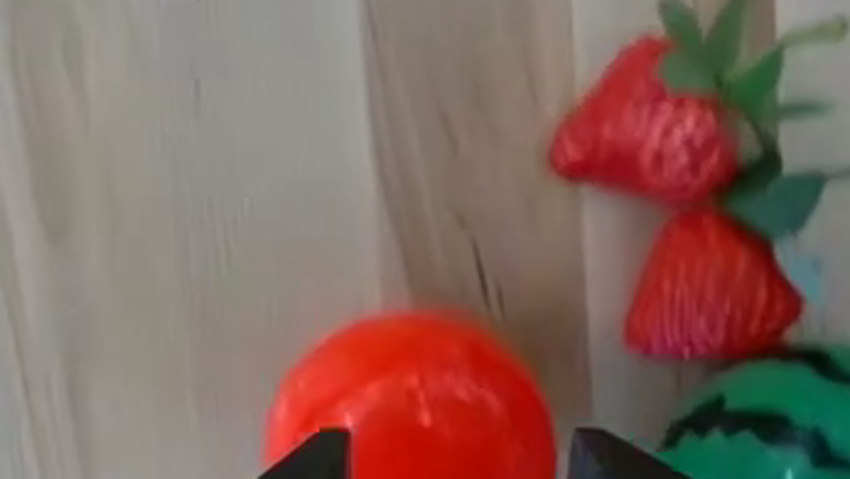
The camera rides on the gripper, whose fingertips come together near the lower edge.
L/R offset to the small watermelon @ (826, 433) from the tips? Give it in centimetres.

6.1cm right

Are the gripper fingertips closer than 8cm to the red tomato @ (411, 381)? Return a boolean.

True

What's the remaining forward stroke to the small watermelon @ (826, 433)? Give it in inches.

0.9in

